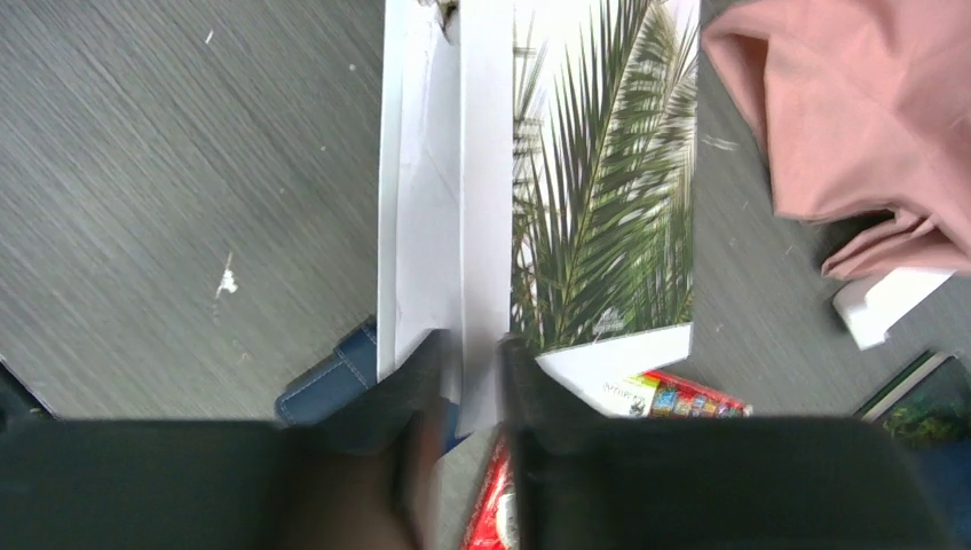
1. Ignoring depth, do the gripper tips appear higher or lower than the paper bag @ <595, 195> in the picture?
lower
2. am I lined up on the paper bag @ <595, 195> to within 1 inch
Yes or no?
no
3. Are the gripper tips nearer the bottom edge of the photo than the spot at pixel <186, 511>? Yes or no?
no
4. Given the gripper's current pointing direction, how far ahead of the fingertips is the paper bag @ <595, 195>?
66 millimeters
